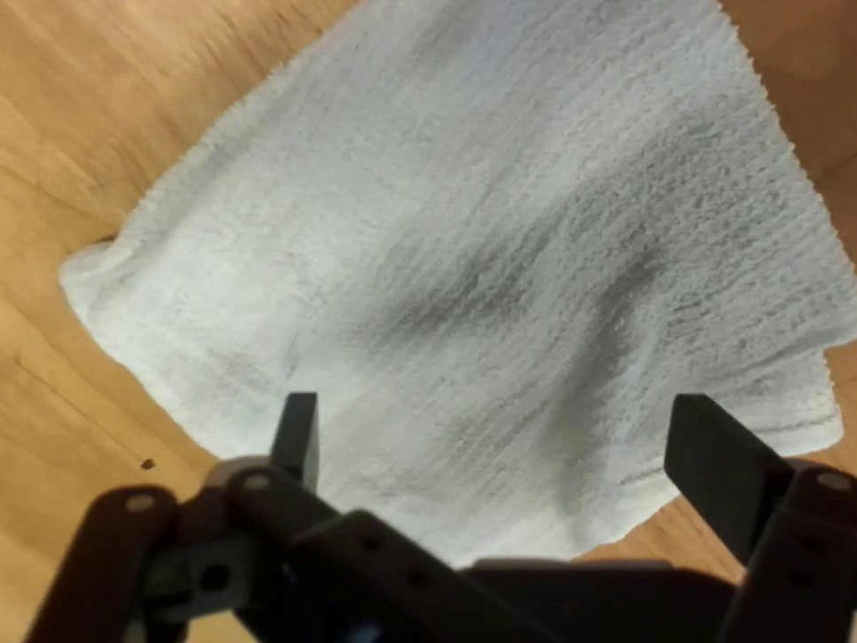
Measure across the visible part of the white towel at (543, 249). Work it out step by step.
Actual span ≈ 20.3 cm
Edges: (179, 424), (784, 134)
Span in pixels = √((784 − 179)² + (424 − 134)²) = 671 px
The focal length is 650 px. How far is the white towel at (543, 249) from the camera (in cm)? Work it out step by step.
Depth = focal length × actual span ÷ span in pixels = 650 × 20.3 ÷ 671 = 19.7 cm
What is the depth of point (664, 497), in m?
0.234
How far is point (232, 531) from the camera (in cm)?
11.0
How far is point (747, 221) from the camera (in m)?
0.187
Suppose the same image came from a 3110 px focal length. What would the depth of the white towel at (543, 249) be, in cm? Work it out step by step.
Depth = focal length × actual span ÷ span in pixels = 3110 × 20.3 ÷ 671 = 94.1 cm
